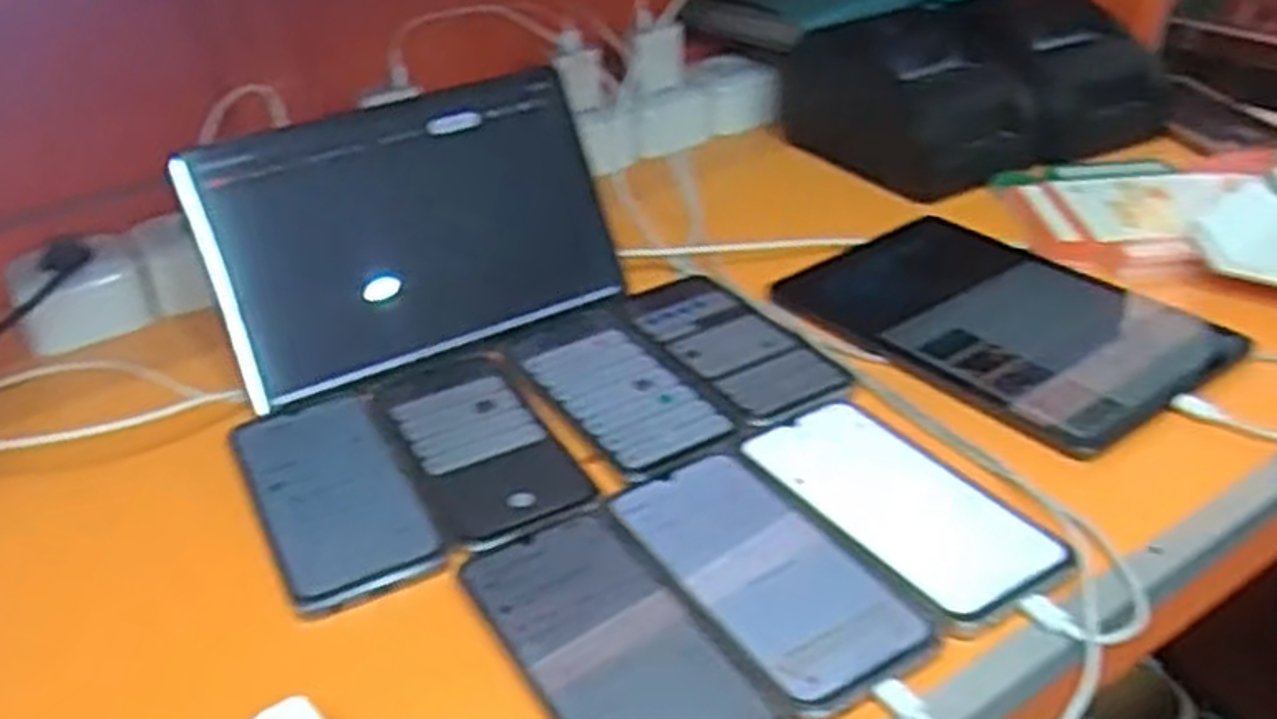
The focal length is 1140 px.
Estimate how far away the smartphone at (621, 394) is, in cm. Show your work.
Edges: (550, 323), (686, 454)
Actual size across the view ≈ 11.2 cm
Apparent size = √((686 - 550)² + (454 - 323)²) = 189 px
Distance = focal length × actual size / apparent size = 1140 × 11.2 / 189 = 67.6 cm
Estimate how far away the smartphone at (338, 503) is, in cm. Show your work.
Edges: (303, 408), (375, 591)
Actual size across the view ≈ 10.5 cm
Apparent size = √((375 - 303)² + (591 - 408)²) = 197 px
Distance = focal length × actual size / apparent size = 1140 × 10.5 / 197 = 60.8 cm
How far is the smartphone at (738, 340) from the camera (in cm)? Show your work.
Edges: (642, 293), (808, 406)
Actual size across the view ≈ 12.7 cm
Apparent size = √((808 - 642)² + (406 - 293)²) = 201 px
Distance = focal length × actual size / apparent size = 1140 × 12.7 / 201 = 72.0 cm
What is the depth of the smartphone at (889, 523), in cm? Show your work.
Edges: (776, 426), (1028, 591)
Actual size across the view ≈ 15.1 cm
Apparent size = √((1028 - 776)² + (591 - 426)²) = 301 px
Distance = focal length × actual size / apparent size = 1140 × 15.1 / 301 = 57.2 cm
